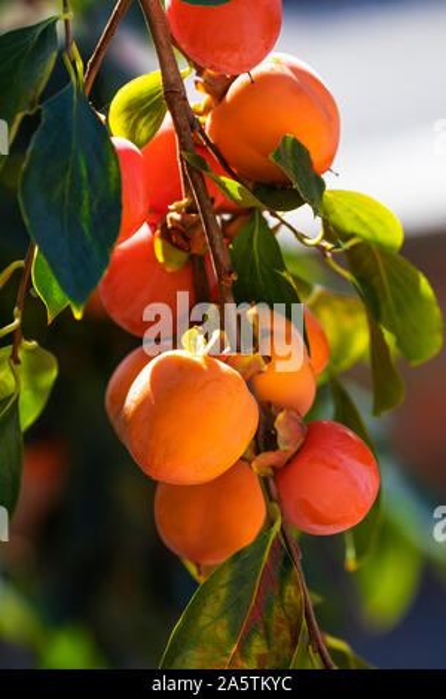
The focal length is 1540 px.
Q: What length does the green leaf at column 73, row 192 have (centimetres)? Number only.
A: 9.8
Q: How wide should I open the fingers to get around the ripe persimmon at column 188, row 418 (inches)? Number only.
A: 2.5
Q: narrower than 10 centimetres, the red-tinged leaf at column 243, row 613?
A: Yes.
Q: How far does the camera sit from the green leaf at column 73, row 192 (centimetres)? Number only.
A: 69.5
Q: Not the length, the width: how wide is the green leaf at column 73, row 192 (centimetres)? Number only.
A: 4.4
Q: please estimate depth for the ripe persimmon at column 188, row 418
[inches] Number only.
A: 29.0
